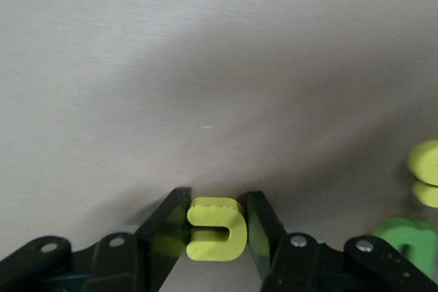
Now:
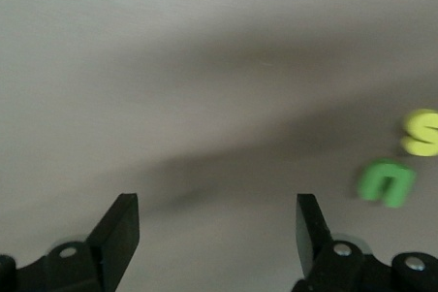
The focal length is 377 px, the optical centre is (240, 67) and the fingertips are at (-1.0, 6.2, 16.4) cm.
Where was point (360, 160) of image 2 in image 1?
[363, 227]
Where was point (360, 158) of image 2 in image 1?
[362, 224]
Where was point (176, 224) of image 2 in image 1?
out of view
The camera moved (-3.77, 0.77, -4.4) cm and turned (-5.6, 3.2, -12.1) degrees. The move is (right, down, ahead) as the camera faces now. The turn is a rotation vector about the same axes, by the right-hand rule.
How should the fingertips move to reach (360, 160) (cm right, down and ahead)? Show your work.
In image 1: (363, 227)
Lens distortion: small
Corrected for the turn = (363, 227) rotated by (5.6, -3.2, 12.1) degrees = (306, 202)
Disparity in x = 306 - 360 = -54 px
Pixels from centre = 306 - 240 = 66 px
Depth = (focal length · move right - pixels from centre · move ahead) / disparity = (377 · (-3.77) - 66 · (-4.4)) / (-54) = (-1421.29 - (-290.4)) / (-54) = -1130.89 / (-54) = 20.9 cm
Right of the camera = (x - centre x) · depth / focal length = (360 - 240) · 20.9 / 377 = 6.7 cm
Down from the camera = (y - centre y) · depth / focal length = (160 - 67) · 20.9 / 377 = 5.2 cm
From the fingertips = (right, down, depth) - fingertips = (6.7, 5.2, 20.9) - (-1.0, 6.2, 16.4) = (7.7, -1.0, 4.5) cm
Between the fingers? no
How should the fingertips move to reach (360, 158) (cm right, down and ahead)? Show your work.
In image 1: (362, 224)
Lens distortion: small
Corrected for the turn = (362, 224) rotated by (5.6, -3.2, 12.1) degrees = (305, 199)
Disparity in x = 305 - 360 = -55 px
Pixels from centre = 305 - 240 = 65 px
Depth = (focal length · move right - pixels from centre · move ahead) / disparity = (377 · (-3.77) - 65 · (-4.4)) / (-55) = (-1421.29 - (-286)) / (-55) = -1135.29 / (-55) = 20.6 cm
Right of the camera = (x - centre x) · depth / focal length = (360 - 240) · 20.6 / 377 = 6.6 cm
Down from the camera = (y - centre y) · depth / focal length = (158 - 67) · 20.6 / 377 = 5.0 cm
From the fingertips = (right, down, depth) - fingertips = (6.6, 5.0, 20.6) - (-1.0, 6.2, 16.4) = (7.6, -1.2, 4.2) cm
Between the fingers? no
